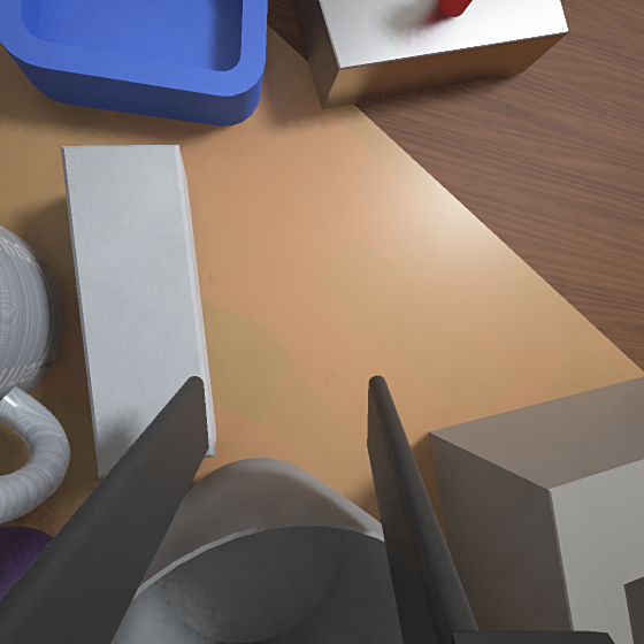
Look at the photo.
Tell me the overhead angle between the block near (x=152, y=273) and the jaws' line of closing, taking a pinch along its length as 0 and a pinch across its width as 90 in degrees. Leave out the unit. 83
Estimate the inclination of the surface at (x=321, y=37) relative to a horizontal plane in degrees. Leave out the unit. 90
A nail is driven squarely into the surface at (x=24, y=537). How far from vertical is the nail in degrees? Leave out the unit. 90
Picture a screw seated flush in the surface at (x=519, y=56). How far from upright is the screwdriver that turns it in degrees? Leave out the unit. 90
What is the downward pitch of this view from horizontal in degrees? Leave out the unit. 77
